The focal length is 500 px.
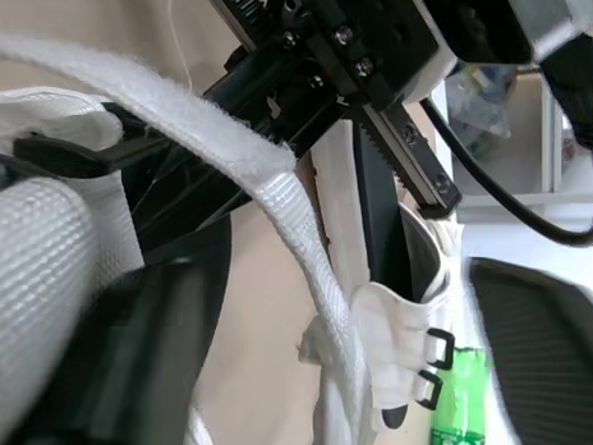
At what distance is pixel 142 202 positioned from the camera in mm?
116

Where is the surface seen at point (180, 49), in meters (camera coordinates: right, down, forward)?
(-0.043, -0.064, 0.184)

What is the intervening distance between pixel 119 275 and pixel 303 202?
0.03 metres

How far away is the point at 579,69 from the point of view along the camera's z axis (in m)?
0.12

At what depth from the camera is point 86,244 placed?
0.07 meters

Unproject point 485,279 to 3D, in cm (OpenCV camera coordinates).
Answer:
(3.6, 1.1, 9.7)

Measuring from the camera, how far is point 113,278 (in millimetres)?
77

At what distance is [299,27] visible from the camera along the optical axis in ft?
0.44

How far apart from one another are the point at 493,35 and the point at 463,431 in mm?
558

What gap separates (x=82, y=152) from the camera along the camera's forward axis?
2.96 inches

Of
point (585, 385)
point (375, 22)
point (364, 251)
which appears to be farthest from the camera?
point (364, 251)

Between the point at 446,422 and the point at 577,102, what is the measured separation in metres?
0.54

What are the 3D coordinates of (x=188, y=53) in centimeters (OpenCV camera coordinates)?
(-4.1, -6.4, 18.8)

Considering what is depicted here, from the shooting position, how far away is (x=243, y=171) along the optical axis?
70 mm

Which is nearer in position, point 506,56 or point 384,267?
point 506,56

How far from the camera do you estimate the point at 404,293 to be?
31.8 cm

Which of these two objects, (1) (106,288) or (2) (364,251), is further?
(2) (364,251)

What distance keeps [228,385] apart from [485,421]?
0.49 m

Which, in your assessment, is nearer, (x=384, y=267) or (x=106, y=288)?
(x=106, y=288)

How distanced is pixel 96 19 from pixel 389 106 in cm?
9.0

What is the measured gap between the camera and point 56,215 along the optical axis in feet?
0.20

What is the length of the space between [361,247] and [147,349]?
23.3cm

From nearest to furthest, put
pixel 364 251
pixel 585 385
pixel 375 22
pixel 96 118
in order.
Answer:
pixel 585 385, pixel 96 118, pixel 375 22, pixel 364 251
